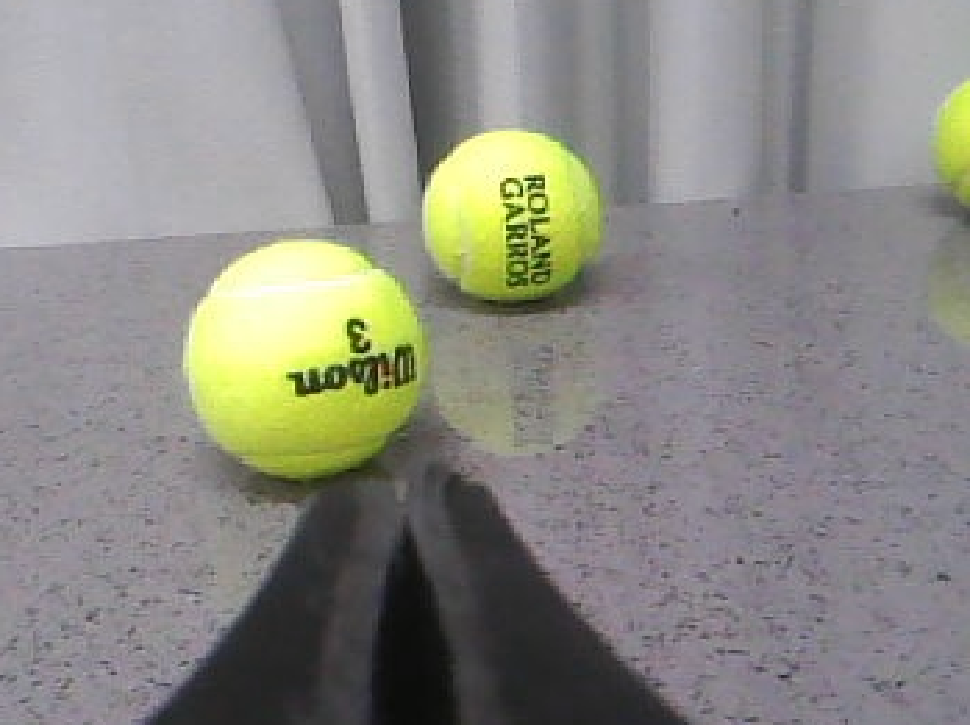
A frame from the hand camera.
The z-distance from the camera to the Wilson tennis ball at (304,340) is 362 mm.
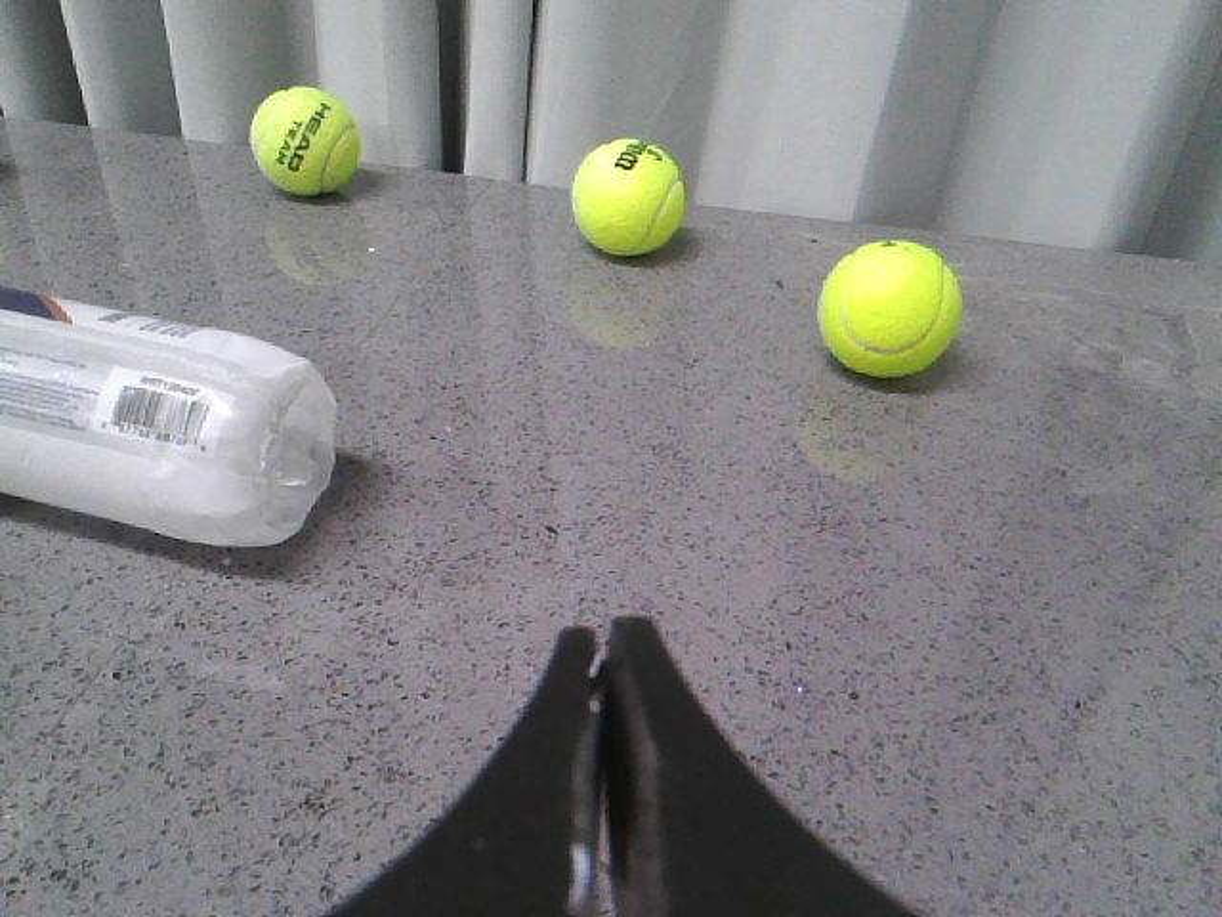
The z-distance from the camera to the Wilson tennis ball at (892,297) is 442 mm.
